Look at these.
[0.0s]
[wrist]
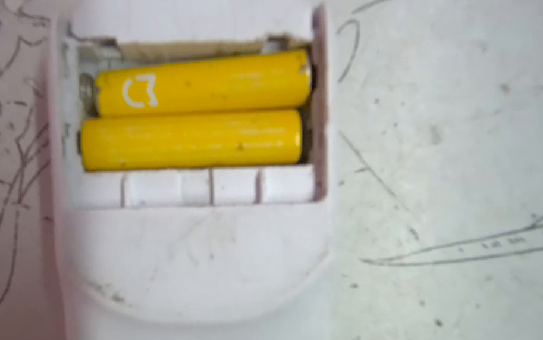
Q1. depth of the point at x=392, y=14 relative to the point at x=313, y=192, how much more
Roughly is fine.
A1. 2 cm

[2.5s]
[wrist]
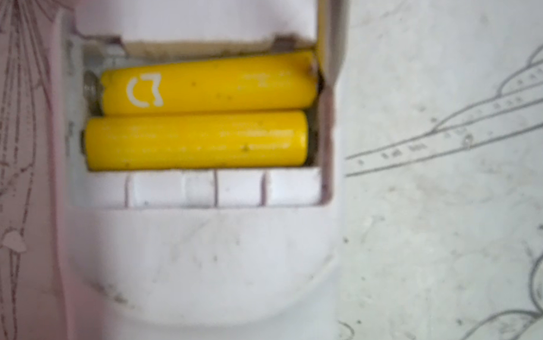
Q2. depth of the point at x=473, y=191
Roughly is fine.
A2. 10 cm

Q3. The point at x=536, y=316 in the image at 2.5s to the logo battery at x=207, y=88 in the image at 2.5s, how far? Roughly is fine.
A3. 9 cm

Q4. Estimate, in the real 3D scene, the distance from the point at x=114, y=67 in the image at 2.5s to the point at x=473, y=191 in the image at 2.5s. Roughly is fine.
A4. 8 cm

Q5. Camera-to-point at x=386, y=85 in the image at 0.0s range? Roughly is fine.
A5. 10 cm

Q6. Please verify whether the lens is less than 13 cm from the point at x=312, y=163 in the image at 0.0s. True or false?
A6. true

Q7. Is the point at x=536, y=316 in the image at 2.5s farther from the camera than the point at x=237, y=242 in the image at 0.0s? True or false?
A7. true

